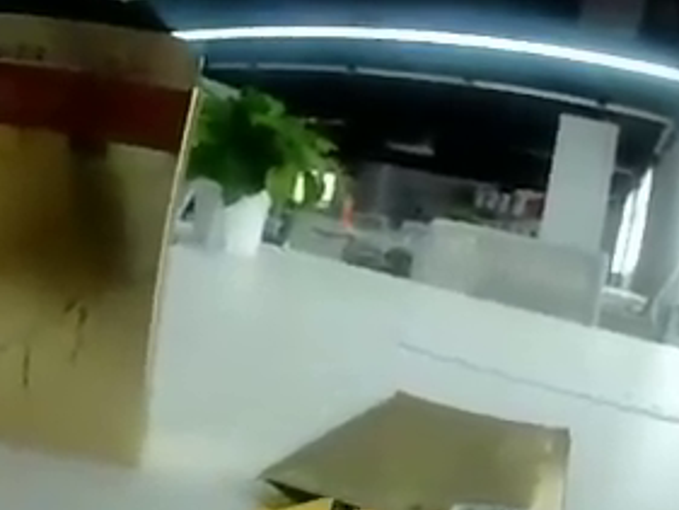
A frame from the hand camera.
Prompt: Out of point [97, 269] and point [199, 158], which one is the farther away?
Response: point [199, 158]

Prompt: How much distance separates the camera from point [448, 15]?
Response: approximately 141.7 inches

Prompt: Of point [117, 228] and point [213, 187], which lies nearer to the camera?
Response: point [117, 228]

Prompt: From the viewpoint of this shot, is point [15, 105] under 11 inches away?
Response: yes

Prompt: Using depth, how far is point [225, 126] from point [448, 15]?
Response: approximately 131.9 inches

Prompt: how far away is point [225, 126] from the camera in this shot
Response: approximately 33.6 inches

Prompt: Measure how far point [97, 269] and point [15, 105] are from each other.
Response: approximately 2.7 inches

